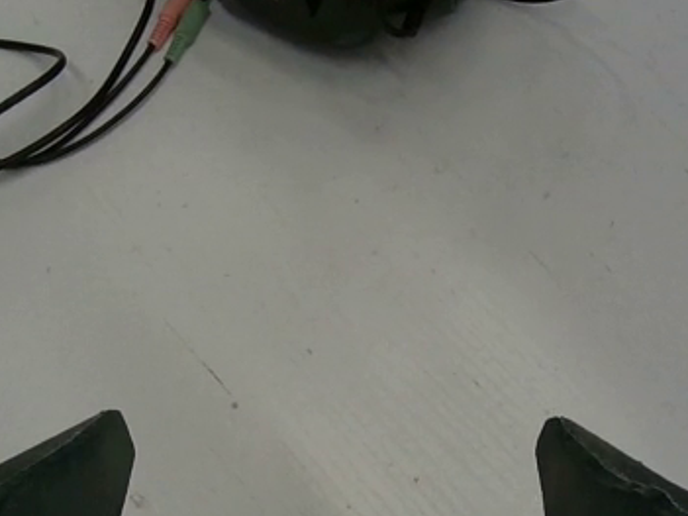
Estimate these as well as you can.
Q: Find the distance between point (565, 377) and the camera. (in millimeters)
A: Close to 297 millimeters.
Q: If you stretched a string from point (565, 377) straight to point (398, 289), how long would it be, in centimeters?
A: Around 7.4 centimeters, point to point.
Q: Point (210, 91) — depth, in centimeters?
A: The camera is 33.9 centimeters from point (210, 91).
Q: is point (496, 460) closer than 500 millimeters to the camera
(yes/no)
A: Yes
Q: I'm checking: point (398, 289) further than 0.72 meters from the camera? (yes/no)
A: No
